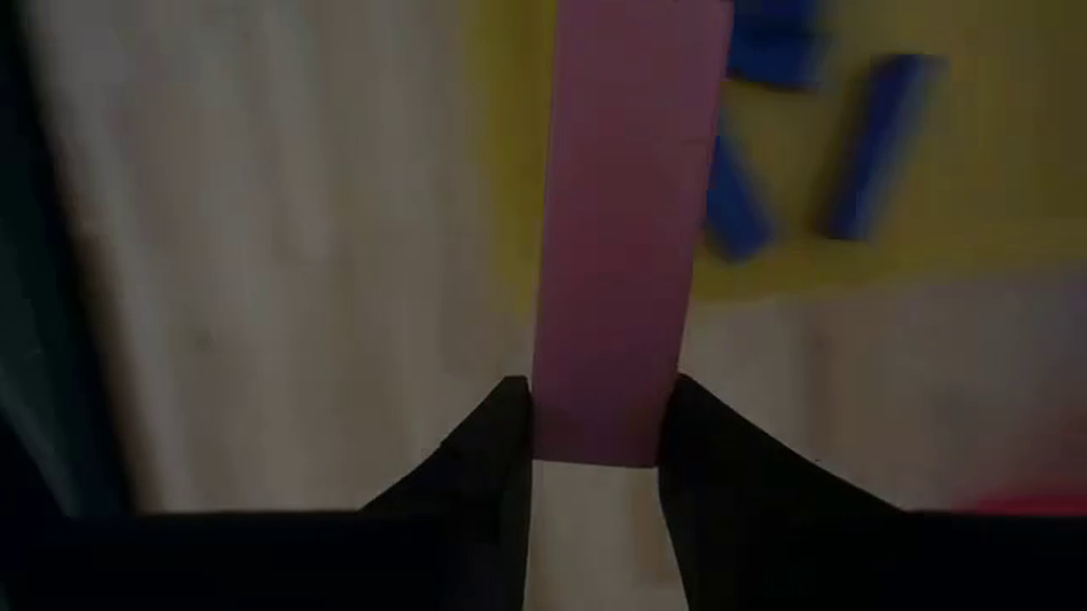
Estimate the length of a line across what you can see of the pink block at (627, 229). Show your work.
True size ≈ 2.4 cm
Endpoints: (544, 224), (698, 235)
Apparent size = √((698 - 544)² + (235 - 224)²) = 154 px
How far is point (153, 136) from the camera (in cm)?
29.5
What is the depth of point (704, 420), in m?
0.085
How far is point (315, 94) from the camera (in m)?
0.278
